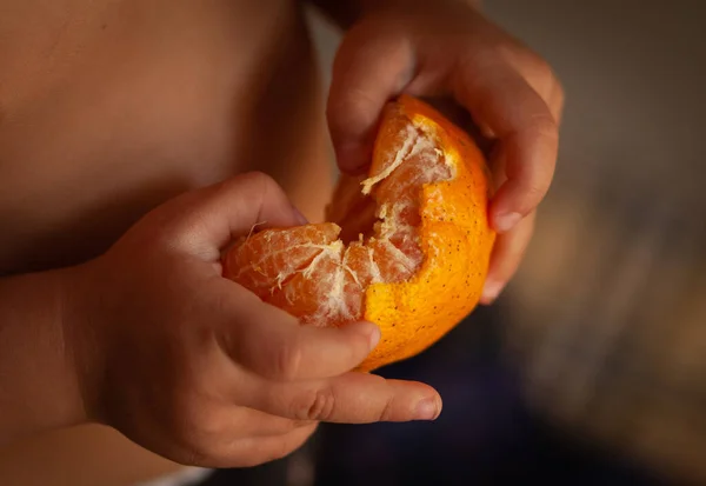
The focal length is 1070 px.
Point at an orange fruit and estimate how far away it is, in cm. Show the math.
Pixel: (386, 239)
Endpoints: (294, 314), (483, 159)
Size in pixels = √((483 - 294)² + (314 - 159)²) = 244 px
Physical size ≈ 5.1 cm
Depth = focal length × physical size / size in pixels = 1070 × 5.1 / 244 = 22.4 cm
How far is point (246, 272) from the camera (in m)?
0.22
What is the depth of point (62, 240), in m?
0.25
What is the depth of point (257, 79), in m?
0.27
